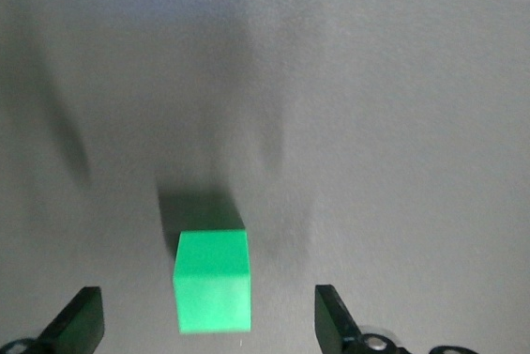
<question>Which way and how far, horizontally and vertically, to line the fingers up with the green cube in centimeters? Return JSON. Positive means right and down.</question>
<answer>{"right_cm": 0.1, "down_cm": -1.6}</answer>
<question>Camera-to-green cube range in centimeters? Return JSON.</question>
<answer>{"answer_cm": 16.5}</answer>
